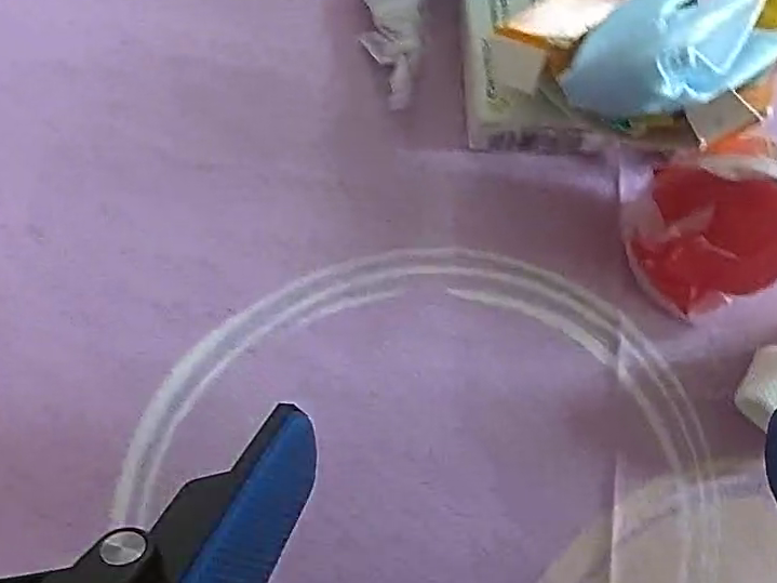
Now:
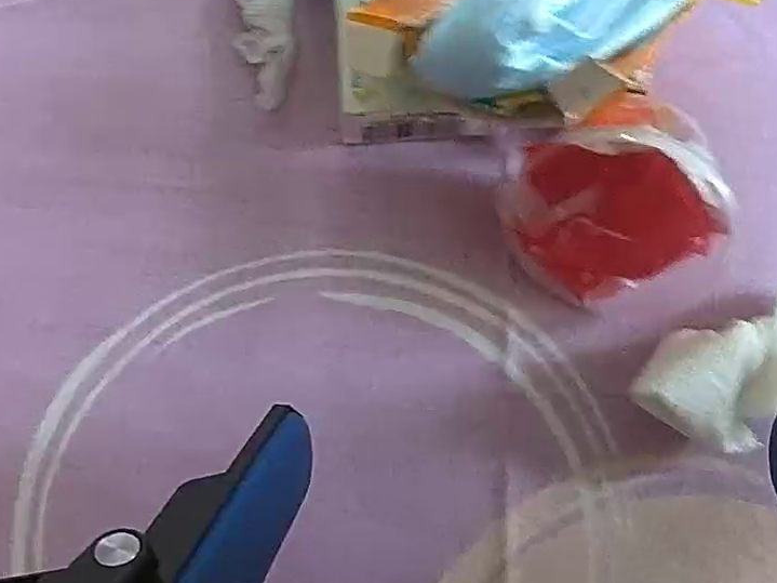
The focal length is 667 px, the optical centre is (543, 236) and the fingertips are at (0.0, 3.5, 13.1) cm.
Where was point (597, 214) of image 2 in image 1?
[711, 234]
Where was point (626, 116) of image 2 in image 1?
[744, 145]
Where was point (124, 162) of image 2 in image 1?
[244, 147]
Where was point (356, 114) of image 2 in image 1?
[489, 122]
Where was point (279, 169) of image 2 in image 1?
[405, 168]
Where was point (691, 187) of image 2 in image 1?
out of view
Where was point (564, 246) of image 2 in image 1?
[677, 261]
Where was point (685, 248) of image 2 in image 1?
out of view
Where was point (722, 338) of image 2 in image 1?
out of view
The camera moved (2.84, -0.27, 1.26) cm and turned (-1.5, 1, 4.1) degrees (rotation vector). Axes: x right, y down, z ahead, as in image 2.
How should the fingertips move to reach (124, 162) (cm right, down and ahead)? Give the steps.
In image 1: (244, 147)
Lens distortion: too large to triangulate
Depth ~ 15.6 cm
Right of the camera ~ -11.5 cm
Down from the camera ~ -2.0 cm
Offset = (right, down, depth) - fingertips = (-11.5, -2.0, 15.6) - (0.0, 3.5, 13.1) = (-11.5, -5.5, 2.5) cm
Would closing now pinch that exact spot? no
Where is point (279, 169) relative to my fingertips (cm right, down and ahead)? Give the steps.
In image 1: (405, 168)
Lens distortion: too large to triangulate
Depth ~ 16.9 cm
Right of the camera ~ -7.1 cm
Down from the camera ~ -1.8 cm
Offset = (right, down, depth) - fingertips = (-7.1, -1.8, 16.9) - (0.0, 3.5, 13.1) = (-7.1, -5.3, 3.8) cm
Would closing now pinch that exact spot? no
